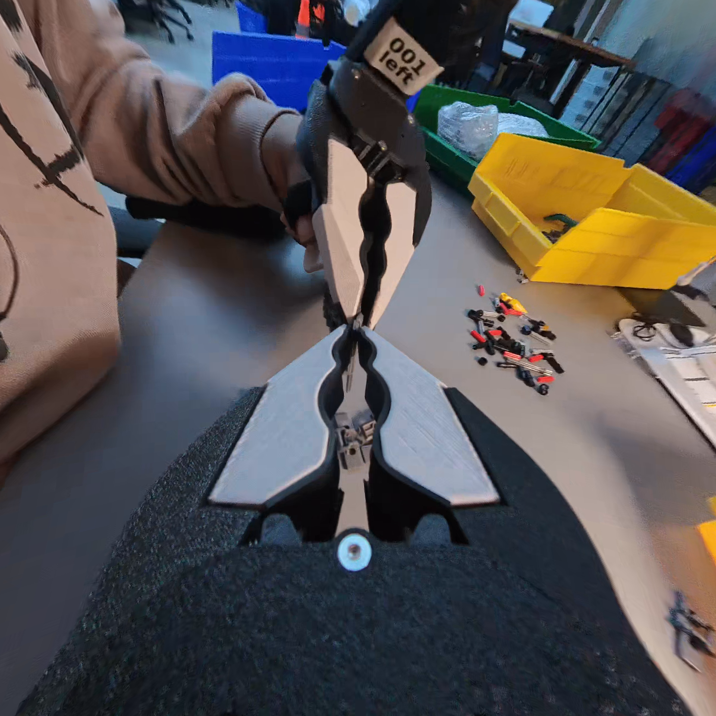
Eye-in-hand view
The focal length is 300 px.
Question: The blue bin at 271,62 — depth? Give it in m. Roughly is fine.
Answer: about 0.48 meters

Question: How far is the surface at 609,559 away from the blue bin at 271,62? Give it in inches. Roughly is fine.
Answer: about 29 inches

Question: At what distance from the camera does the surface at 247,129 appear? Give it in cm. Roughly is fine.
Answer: about 23 centimeters

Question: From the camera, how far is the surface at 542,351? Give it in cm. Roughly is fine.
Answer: about 30 centimeters

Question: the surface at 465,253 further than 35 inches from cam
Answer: no

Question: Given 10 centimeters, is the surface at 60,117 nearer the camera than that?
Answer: no

